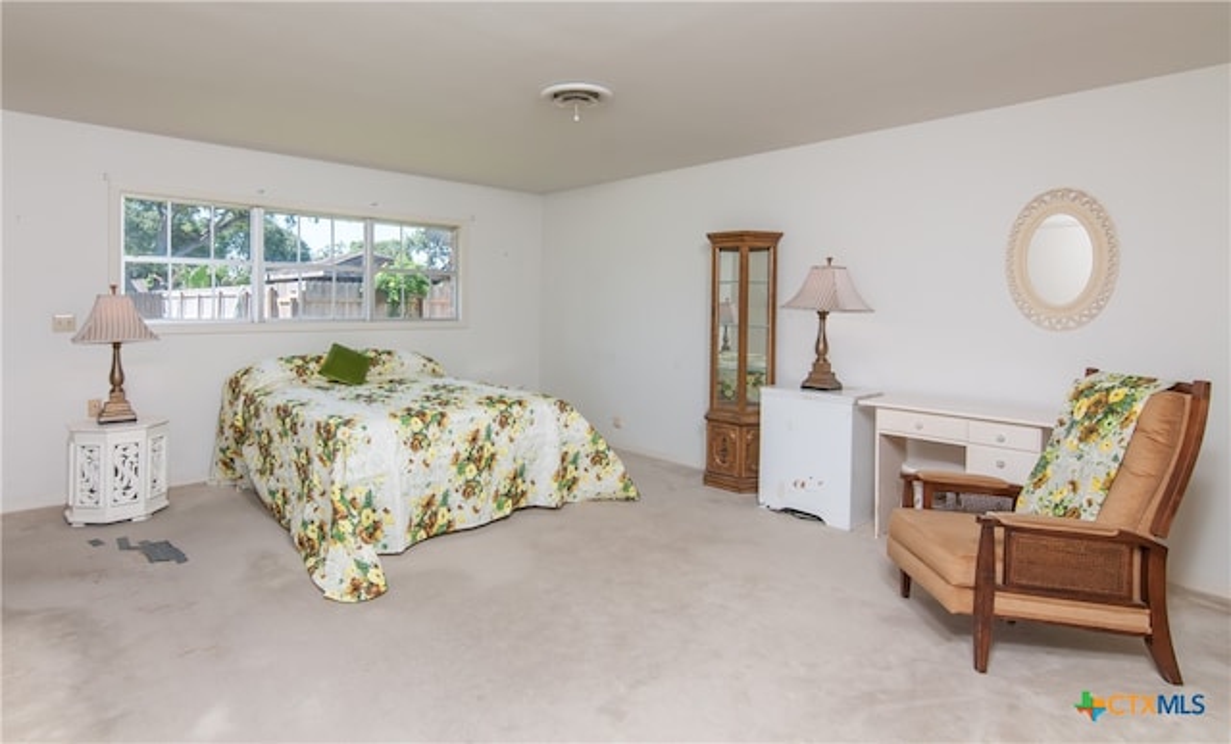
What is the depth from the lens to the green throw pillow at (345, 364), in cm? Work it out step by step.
Edge pixels: (323, 359), (367, 375)
Physical size across the line of sight ~ 32.5 cm
Apparent size = sqrt((367 - 323)**2 + (375 - 359)**2) = 47 px
Focal length ~ 700 px
Distance from the camera = focal length * physical size / apparent size = 700 * 32.5 / 47 = 484.0 cm
